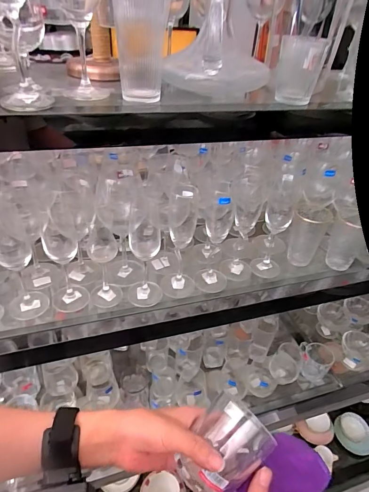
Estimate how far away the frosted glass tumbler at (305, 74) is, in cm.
58.8
